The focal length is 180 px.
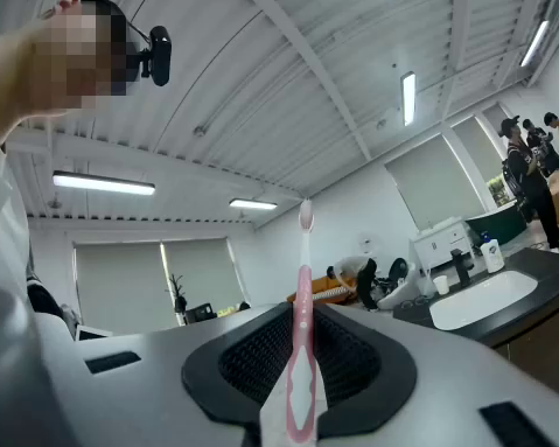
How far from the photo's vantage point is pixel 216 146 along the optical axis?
2157mm

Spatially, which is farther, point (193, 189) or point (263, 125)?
point (193, 189)

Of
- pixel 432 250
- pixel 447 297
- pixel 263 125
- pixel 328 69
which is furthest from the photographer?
pixel 432 250

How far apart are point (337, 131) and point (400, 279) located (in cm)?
261.0

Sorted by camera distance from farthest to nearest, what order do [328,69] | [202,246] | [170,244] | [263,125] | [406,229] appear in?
[202,246], [170,244], [406,229], [263,125], [328,69]

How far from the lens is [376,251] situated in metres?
3.403

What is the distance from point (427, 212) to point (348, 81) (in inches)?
120.39

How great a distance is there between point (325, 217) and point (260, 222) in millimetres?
2072

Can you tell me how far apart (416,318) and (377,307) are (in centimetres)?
225.0

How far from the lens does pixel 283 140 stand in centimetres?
248.2

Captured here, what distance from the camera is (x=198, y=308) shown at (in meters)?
3.009

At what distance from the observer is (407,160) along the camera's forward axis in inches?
125.10

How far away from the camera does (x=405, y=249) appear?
3149 mm

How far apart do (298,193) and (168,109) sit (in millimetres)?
3350

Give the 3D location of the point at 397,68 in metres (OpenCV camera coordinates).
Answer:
(1.474, -2.047, 1.495)

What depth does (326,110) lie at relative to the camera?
2083 millimetres

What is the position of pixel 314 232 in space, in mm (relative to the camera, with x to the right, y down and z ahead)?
(901, 247, 4459)

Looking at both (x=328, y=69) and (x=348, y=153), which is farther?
(x=348, y=153)

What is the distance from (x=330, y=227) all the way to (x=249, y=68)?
3.644 metres

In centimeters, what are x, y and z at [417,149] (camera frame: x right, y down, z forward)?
(307.1, -167.2, 304.5)

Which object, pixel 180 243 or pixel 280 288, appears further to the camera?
pixel 280 288

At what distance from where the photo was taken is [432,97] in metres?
2.038

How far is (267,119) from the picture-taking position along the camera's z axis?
2016 millimetres
